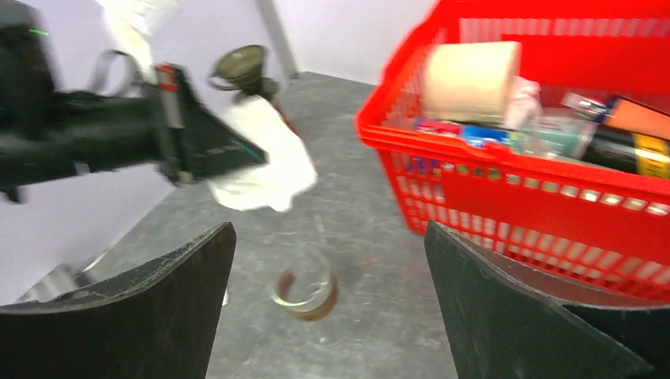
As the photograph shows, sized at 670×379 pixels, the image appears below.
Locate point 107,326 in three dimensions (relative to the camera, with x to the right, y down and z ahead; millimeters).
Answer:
(-44, 26, 65)

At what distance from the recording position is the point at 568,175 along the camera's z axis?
27.8cm

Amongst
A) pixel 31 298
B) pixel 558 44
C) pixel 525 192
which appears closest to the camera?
pixel 525 192

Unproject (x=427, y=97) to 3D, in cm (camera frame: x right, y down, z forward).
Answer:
(13.4, -13.2, 48.2)

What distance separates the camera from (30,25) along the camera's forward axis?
19.7 cm

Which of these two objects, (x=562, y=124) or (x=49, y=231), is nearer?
(x=562, y=124)

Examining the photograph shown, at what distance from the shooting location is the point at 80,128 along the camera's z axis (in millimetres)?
243

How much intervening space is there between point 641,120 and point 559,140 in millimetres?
91

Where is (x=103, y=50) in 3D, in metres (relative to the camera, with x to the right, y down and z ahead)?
(-0.424, -0.259, 0.621)

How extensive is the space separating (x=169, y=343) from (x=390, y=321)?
1.368 ft

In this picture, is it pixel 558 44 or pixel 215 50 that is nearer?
pixel 558 44

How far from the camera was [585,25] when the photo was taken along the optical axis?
44.7 cm

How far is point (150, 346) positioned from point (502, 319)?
0.085m

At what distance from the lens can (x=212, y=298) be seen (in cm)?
12.1

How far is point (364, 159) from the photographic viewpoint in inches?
26.38

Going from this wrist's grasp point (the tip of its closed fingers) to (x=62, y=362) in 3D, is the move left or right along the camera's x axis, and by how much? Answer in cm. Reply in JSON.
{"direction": "left", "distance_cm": 4.4}

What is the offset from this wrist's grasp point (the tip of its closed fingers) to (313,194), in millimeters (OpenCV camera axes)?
(-37, -9, 497)

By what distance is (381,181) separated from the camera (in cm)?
62.4

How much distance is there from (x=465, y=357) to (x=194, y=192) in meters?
0.719

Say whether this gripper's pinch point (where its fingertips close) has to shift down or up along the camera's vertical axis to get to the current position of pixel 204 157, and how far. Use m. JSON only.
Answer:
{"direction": "up", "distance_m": 0.047}

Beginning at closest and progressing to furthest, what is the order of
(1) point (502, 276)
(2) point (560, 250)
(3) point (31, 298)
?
1. (1) point (502, 276)
2. (2) point (560, 250)
3. (3) point (31, 298)

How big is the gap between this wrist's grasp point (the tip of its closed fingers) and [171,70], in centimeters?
20.3

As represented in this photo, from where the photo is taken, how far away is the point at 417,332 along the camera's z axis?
447mm

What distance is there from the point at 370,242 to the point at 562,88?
375 millimetres

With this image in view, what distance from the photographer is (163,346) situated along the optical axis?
0.086m

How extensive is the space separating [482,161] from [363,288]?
274 mm

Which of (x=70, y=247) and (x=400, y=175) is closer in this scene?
(x=400, y=175)
